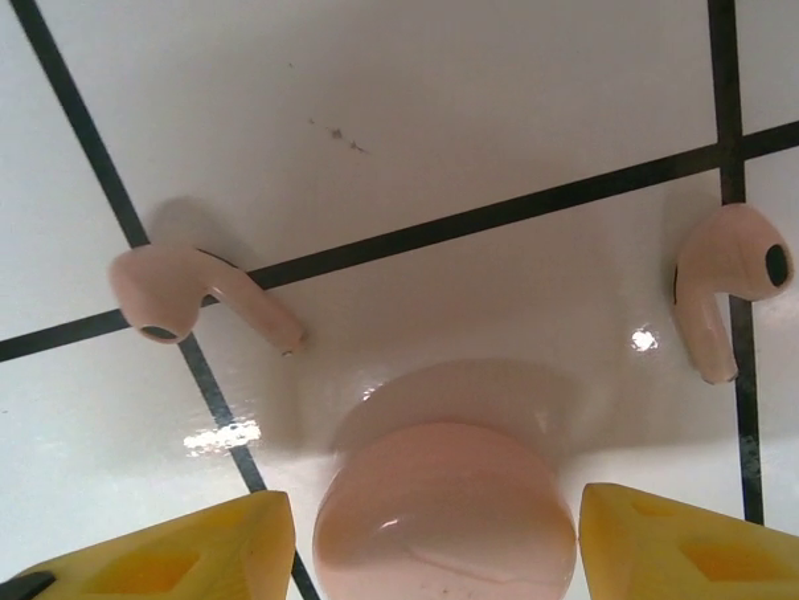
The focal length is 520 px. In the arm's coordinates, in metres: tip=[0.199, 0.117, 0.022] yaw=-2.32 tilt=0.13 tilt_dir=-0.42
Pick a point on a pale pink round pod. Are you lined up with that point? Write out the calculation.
Pale pink round pod: at (445, 535)
Where the gripper would land: (434, 516)
Gap right in the image ~ 0.002 m
Gap up in the image ~ 0.001 m
Image right, in the arm's axes = (cos(yaw), sin(yaw)) = (cos(-2.32), sin(-2.32)) = (-0.681, -0.732)
Image up, in the arm's axes = (-sin(yaw), cos(yaw)) = (0.732, -0.681)
Move = gap right * image right + gap up * image up = 0.002 * (-0.681, -0.732) + 0.001 * (0.732, -0.681) = (-0.001, -0.002) m
Target = tip + move = (0.199, 0.117) + (-0.001, -0.002) = (0.198, 0.115) m
Length of the move = sqrt((-0.001)**2 + (-0.002)**2) = 0.002 m
Lined up (within 0.02 m)? 0.002 < 0.02, so yes
